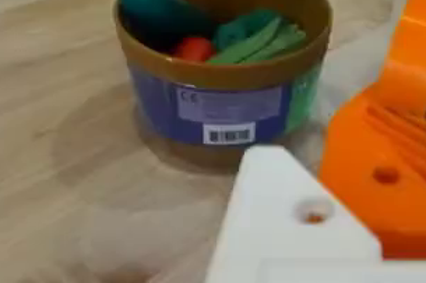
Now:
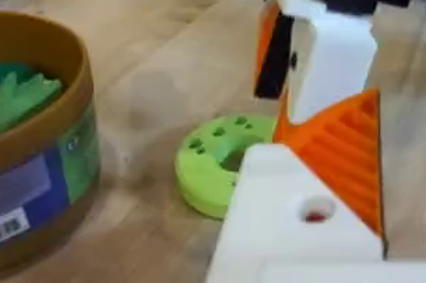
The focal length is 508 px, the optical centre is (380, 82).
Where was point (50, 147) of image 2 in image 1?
[288, 83]
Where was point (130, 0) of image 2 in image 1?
out of view
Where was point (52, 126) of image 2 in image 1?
[295, 65]
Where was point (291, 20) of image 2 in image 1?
out of view
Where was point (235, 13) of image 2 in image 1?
out of view
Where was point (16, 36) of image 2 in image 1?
out of view
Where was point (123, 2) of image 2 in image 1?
out of view
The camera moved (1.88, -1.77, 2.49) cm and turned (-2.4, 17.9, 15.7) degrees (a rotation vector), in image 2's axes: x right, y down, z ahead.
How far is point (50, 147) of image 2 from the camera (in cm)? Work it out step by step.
Match in image 1: (288, 83)
Lens distortion: small
Corrected for the turn = (288, 83) rotated by (2.4, -17.9, -15.7) degrees = (112, 112)
Parallax in x = 112 − 50 = 62 px
Pixels from centre = 112 − 380 = -268 px
Depth = (focal length × move right − pixels from centre × move ahead) ÷ parallax = (508 × 1.88 − (-268) × 2.49) ÷ 62 = (955.04 − (-667.32)) ÷ 62 = 1622.36 ÷ 62 = 26.2 cm
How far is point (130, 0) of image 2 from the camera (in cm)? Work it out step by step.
Match in image 1: out of view, so can't triangulate
Estimated depth ≈ 53.9 cm
